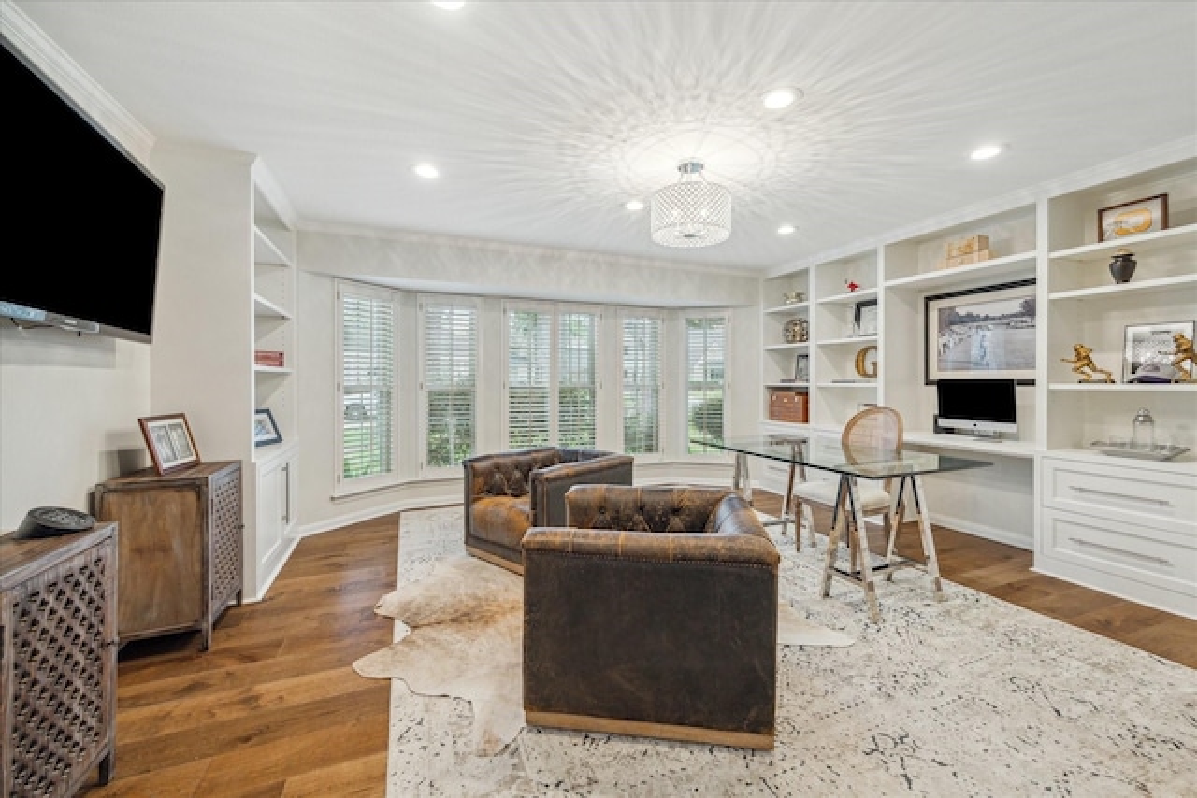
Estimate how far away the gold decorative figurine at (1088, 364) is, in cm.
333.5
